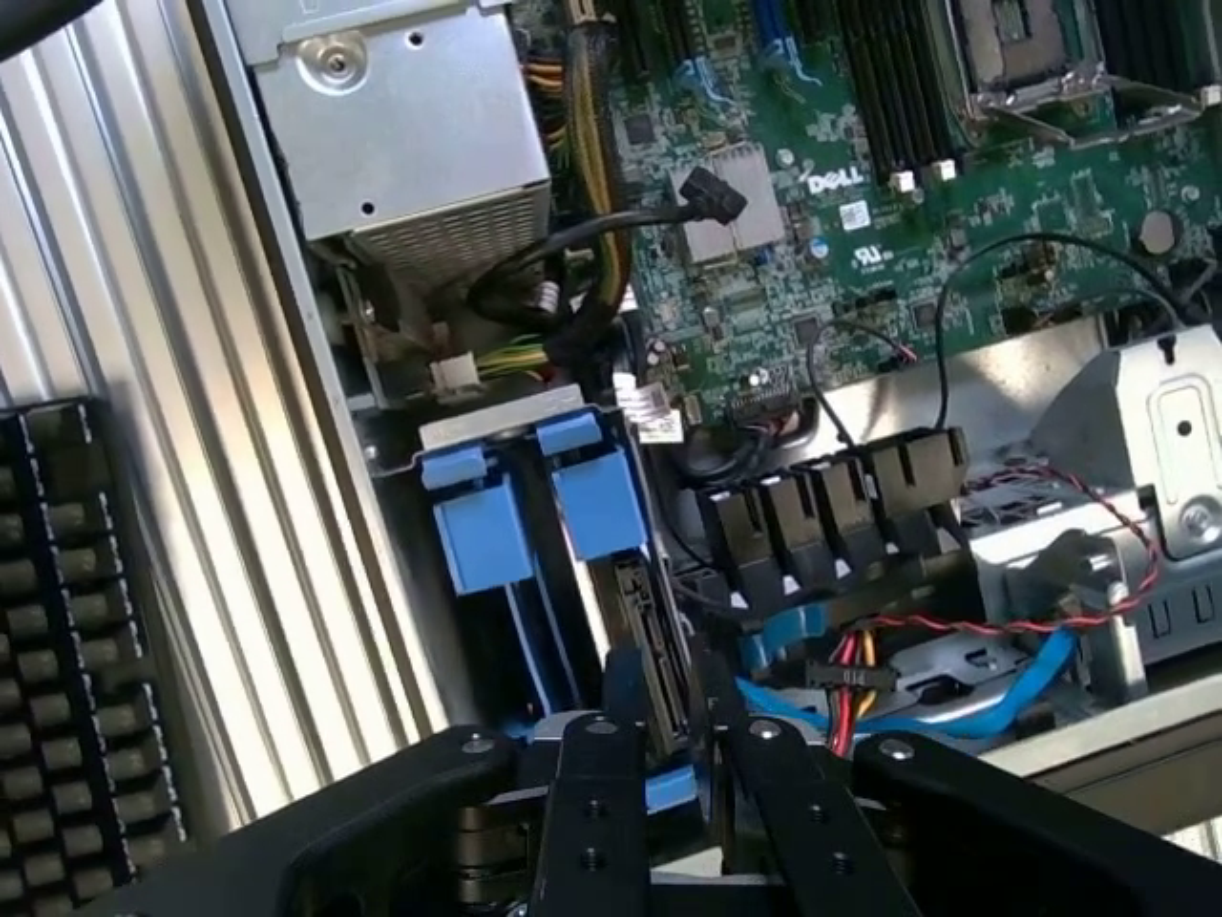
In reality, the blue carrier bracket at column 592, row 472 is 2.2 cm wide.
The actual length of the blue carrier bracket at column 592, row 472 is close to 4.0 cm.
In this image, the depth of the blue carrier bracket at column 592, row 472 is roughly 20.7 cm.
